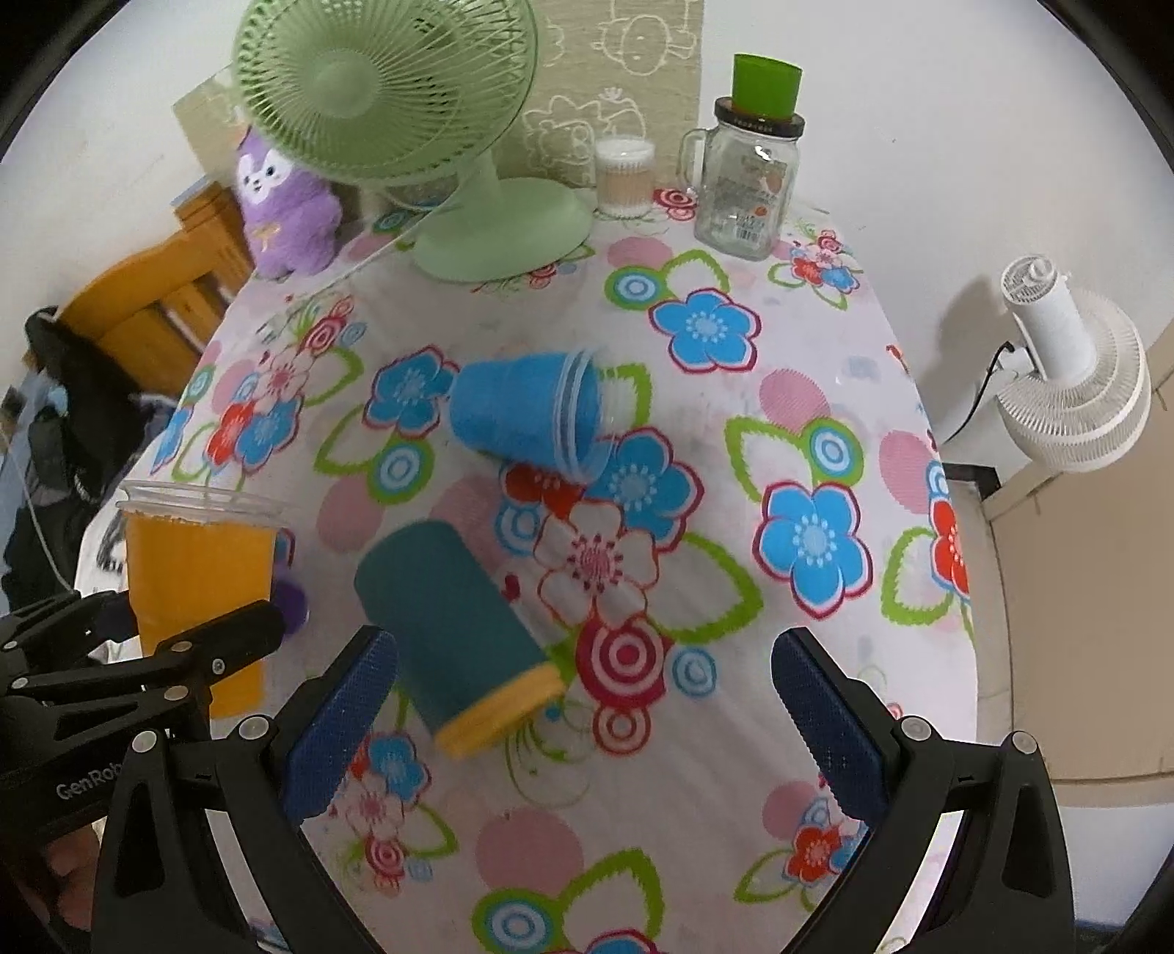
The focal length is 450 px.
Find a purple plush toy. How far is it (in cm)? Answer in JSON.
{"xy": [287, 206], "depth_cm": 31.5}
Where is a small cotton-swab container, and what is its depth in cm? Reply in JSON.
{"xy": [624, 180], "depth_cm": 34.1}
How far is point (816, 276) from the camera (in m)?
0.34
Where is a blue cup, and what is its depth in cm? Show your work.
Pixel: (525, 419)
Opposite edges: (529, 355), (529, 464)
Size in pixels = 464 − 355 = 109 px
True size ≈ 5.8 cm
Distance from the camera = focal length × true size / size in pixels = 450 × 5.8 / 109 = 23.9 cm
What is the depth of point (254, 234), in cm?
33.0
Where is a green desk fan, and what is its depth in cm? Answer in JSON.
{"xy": [441, 147], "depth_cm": 21.5}
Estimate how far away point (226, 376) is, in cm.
34.3
